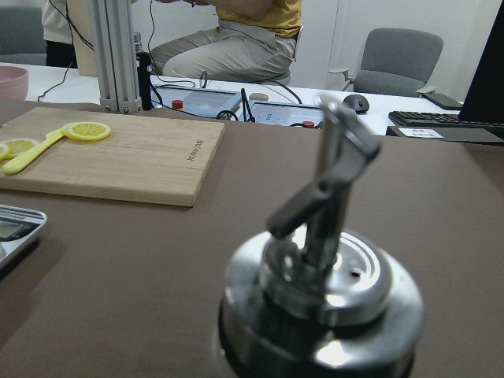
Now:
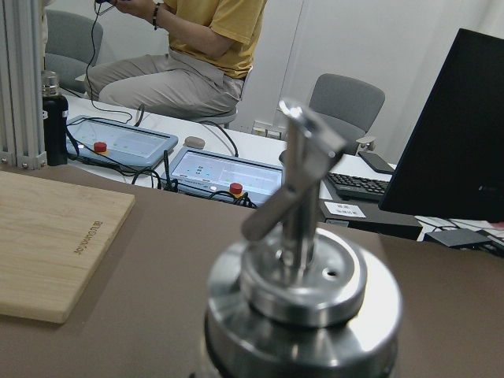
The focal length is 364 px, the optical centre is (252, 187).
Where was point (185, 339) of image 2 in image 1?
hidden
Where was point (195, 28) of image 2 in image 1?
out of view
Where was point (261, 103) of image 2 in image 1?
[310, 70]
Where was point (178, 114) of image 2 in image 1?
[236, 80]
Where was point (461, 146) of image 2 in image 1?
out of view
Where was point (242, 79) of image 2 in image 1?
[294, 38]
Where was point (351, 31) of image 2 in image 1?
out of view
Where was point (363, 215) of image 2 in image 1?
[440, 136]
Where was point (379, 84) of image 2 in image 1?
[435, 33]
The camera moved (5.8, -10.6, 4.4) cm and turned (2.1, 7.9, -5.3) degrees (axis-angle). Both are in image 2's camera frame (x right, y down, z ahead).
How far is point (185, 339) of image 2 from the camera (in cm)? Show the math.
Match in image 1: hidden, so can't triangulate
Depth ≈ 37.2 cm
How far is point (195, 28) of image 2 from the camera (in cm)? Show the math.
Match in image 1: out of view, so can't triangulate
Depth ≈ 136.1 cm
